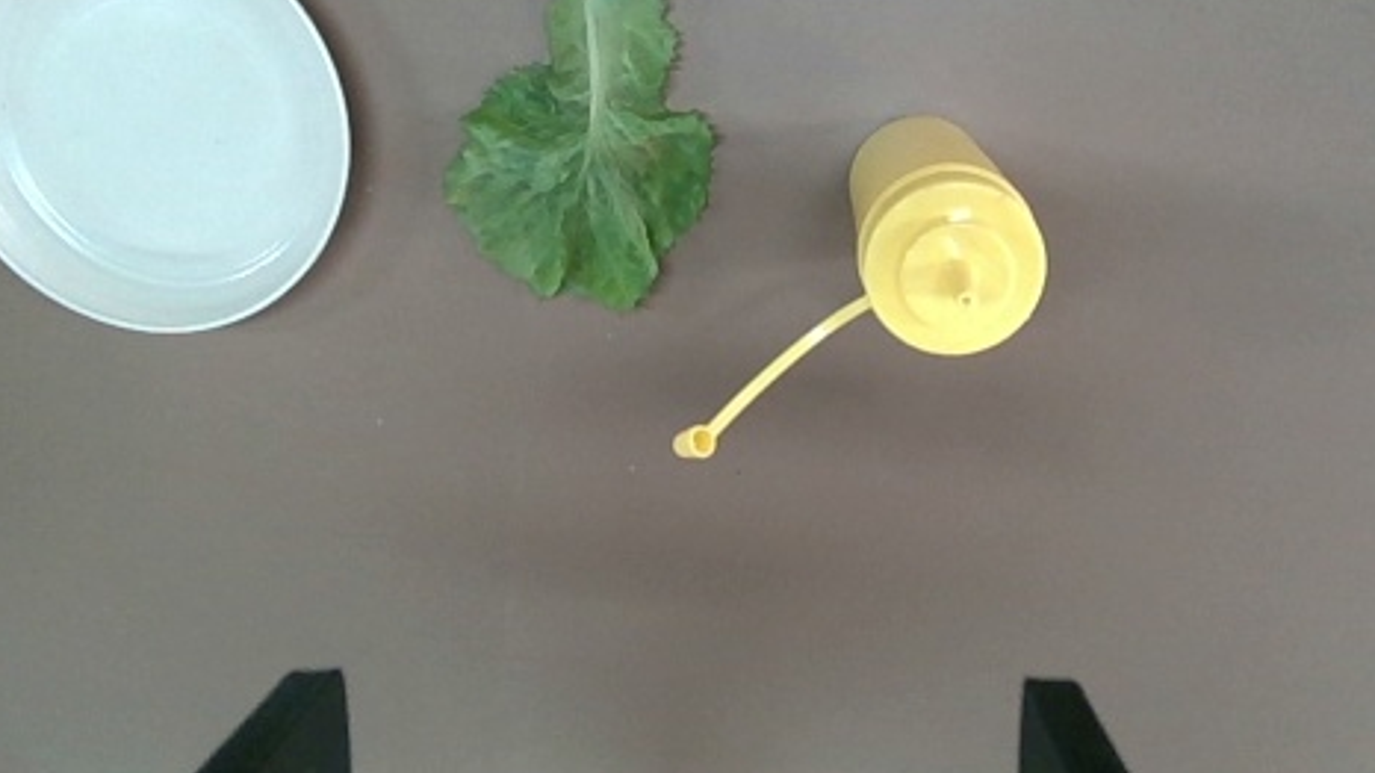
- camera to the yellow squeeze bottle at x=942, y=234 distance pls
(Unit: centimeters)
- about 37.2 centimeters
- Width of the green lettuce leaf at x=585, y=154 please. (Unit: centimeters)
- about 11.0 centimeters
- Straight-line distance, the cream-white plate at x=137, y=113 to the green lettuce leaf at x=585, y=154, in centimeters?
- about 22.0 centimeters
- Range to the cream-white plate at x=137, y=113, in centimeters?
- about 54.1 centimeters
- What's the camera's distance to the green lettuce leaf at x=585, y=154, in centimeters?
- about 52.3 centimeters
